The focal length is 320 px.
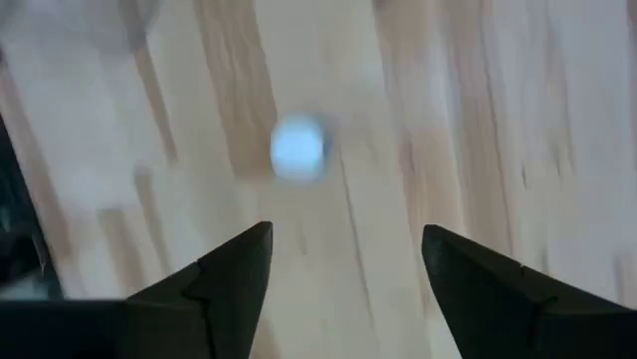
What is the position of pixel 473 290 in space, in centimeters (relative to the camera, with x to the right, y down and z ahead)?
(3.6, 2.6, 7.7)

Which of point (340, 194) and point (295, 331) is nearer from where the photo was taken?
point (340, 194)

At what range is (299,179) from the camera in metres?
0.263

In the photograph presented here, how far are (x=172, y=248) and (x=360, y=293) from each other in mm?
167

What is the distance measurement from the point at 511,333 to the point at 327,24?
233 millimetres

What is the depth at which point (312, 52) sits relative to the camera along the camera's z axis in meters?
0.246

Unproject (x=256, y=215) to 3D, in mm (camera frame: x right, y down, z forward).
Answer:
(-54, 28, 272)

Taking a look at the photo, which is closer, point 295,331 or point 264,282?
point 264,282

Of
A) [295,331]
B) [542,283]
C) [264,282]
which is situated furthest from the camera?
[295,331]

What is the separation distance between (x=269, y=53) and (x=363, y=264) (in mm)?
185

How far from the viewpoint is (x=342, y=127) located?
0.832ft

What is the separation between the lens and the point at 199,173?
0.269 meters

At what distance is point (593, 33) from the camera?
22.9cm

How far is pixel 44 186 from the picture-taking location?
0.282m

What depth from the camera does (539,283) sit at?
0.065 m

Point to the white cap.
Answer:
(297,149)

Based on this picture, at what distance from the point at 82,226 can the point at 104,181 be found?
1.89 inches

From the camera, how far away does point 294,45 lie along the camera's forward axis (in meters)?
0.246
